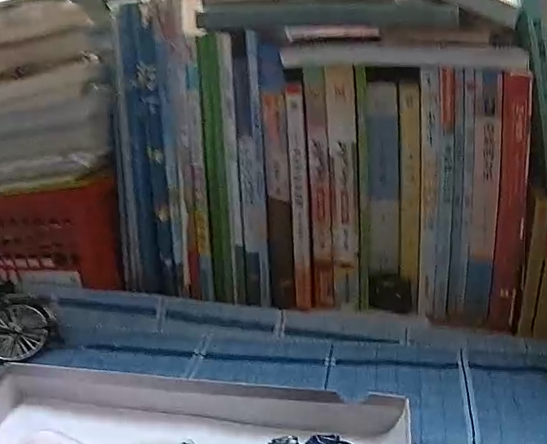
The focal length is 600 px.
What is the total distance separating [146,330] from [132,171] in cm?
14.2

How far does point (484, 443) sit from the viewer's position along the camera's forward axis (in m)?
0.376

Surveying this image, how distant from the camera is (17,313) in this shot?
53.1 cm

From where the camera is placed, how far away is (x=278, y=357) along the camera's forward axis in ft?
1.603

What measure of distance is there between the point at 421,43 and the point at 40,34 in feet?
1.068

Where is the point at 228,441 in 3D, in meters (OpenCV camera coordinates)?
(-0.029, 0.145, 0.388)

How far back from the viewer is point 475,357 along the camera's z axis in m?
0.474

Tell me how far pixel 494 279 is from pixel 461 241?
46 mm

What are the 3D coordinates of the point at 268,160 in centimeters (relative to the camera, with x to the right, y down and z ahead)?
(-0.4, -5.4, 53.4)

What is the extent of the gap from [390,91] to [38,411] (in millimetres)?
385

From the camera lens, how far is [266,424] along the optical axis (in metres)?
0.399

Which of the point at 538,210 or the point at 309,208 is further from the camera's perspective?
the point at 309,208

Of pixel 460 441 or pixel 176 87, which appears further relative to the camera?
pixel 176 87

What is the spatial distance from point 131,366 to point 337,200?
0.228 m

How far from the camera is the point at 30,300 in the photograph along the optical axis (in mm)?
543

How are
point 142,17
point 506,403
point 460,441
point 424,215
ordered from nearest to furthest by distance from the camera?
point 460,441 → point 506,403 → point 142,17 → point 424,215

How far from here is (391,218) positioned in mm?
548

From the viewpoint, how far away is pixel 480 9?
1.489ft

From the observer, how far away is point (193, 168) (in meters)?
0.528

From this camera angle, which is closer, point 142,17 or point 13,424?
point 13,424

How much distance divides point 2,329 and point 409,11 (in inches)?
17.69

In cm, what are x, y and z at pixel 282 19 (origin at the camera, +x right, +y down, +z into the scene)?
(1.0, -16.9, 48.8)

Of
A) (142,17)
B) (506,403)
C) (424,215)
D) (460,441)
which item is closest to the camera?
(460,441)
